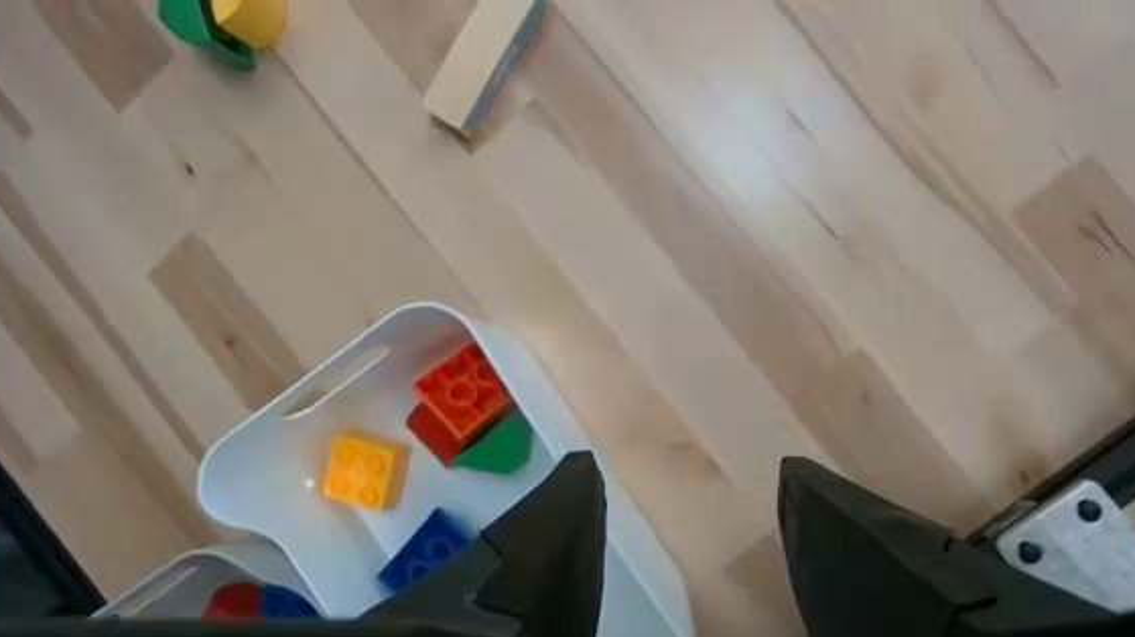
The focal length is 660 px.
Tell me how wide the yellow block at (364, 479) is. 3.6 cm
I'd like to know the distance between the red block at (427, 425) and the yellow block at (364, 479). 4.4 cm
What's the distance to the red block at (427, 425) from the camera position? 31.0 cm
